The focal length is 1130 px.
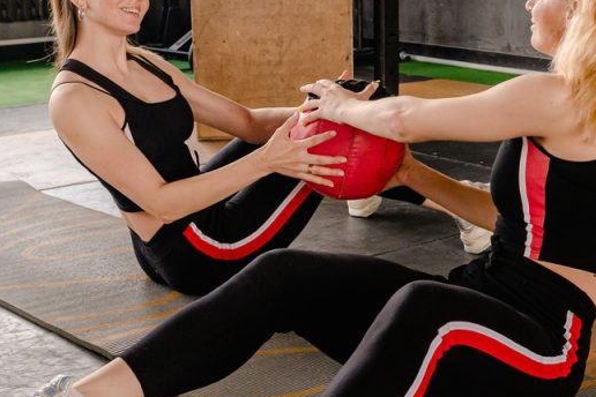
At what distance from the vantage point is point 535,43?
6.85 feet

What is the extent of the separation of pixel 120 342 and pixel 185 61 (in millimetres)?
5735

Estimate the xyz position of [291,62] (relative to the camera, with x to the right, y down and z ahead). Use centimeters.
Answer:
(-3, -64, 535)

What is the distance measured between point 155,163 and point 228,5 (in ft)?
8.58

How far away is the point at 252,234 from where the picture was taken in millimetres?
2857

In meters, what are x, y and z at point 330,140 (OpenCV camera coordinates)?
(0.07, -0.12, 2.38)

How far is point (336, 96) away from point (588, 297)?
693 mm

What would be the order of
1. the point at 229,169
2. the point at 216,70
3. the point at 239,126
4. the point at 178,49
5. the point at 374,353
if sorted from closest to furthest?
the point at 374,353, the point at 229,169, the point at 239,126, the point at 216,70, the point at 178,49

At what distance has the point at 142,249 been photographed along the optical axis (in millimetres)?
2979

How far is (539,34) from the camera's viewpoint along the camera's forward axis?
2035mm

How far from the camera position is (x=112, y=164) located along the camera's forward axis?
2614 millimetres

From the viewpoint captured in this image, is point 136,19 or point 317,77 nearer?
point 136,19

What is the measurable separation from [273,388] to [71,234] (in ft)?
5.07

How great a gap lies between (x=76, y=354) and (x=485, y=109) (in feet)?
4.38

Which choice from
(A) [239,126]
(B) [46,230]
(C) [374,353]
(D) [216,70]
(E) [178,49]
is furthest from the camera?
(E) [178,49]

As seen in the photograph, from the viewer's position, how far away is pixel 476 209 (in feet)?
7.68

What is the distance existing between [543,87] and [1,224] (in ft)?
8.48

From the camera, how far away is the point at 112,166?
261 cm

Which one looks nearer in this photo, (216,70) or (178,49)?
(216,70)

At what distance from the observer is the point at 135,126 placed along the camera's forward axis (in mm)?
2754

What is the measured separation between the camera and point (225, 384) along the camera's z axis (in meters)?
2.53

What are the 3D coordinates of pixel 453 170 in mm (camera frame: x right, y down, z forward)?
(654, -119, 4757)
